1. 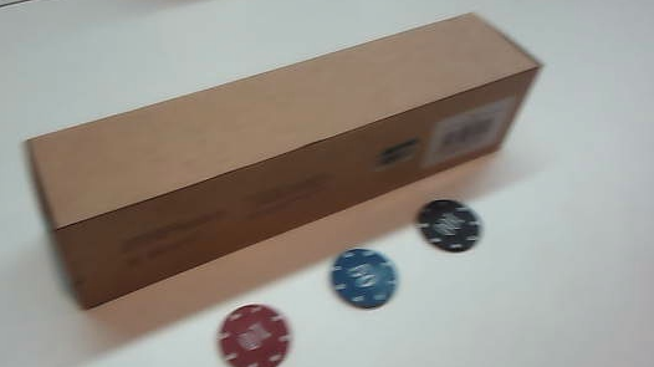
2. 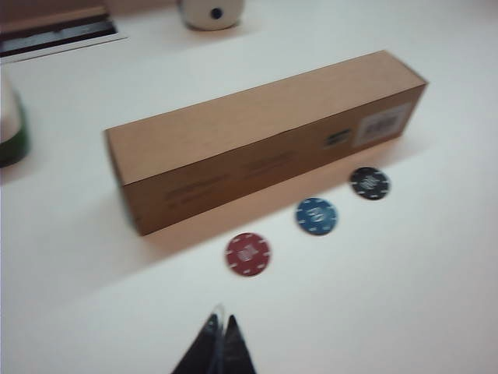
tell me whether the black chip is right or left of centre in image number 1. Right
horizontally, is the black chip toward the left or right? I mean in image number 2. Right
